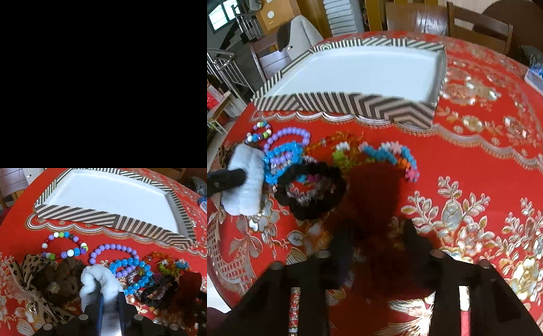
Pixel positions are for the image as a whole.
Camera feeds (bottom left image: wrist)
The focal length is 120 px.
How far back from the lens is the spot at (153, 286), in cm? 14.2 cm
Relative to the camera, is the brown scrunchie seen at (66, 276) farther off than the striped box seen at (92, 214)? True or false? false
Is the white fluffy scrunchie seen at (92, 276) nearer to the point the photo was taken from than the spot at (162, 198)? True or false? true
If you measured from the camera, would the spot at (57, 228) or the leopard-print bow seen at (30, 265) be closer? the leopard-print bow seen at (30, 265)
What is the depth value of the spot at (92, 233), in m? 0.198 m
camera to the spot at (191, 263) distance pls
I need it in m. 0.208 m
